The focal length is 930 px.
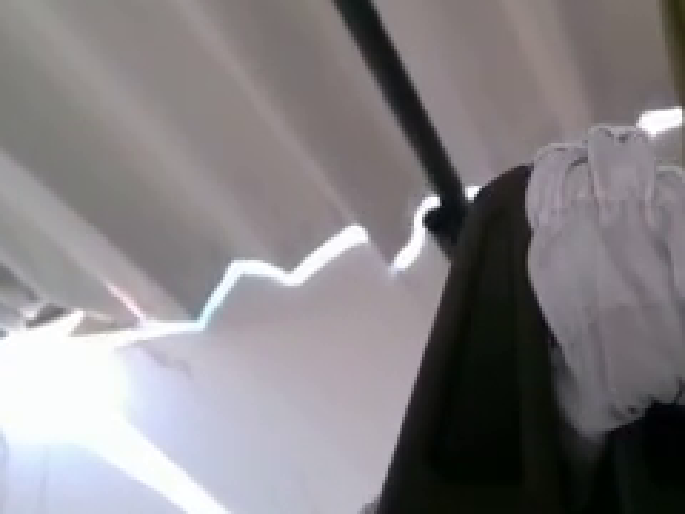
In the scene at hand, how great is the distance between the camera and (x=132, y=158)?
1.478 m

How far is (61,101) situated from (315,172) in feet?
1.251

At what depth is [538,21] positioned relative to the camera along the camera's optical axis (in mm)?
1320

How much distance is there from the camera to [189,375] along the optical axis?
5.493ft

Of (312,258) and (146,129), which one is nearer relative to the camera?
(146,129)

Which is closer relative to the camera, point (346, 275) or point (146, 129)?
point (146, 129)

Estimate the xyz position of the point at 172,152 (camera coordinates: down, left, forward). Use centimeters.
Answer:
(-16.2, 25.6, 147.6)

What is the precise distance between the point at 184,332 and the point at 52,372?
0.273 m

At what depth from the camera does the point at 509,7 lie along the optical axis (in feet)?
4.329

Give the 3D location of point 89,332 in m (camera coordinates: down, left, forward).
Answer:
(0.140, 0.464, 1.820)

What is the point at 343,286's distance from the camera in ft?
5.371

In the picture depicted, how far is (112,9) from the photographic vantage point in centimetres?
125.7

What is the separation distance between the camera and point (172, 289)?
167.9 cm

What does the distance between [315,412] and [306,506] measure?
6.01 inches

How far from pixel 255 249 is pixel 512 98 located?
1.757 feet

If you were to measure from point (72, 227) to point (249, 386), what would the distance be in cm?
38.6

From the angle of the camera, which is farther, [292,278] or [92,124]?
[292,278]

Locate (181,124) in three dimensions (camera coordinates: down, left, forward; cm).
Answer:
(-20.0, 23.6, 142.6)

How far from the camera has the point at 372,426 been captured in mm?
1464

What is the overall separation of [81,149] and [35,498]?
631 millimetres

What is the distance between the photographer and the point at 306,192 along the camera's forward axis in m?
1.571
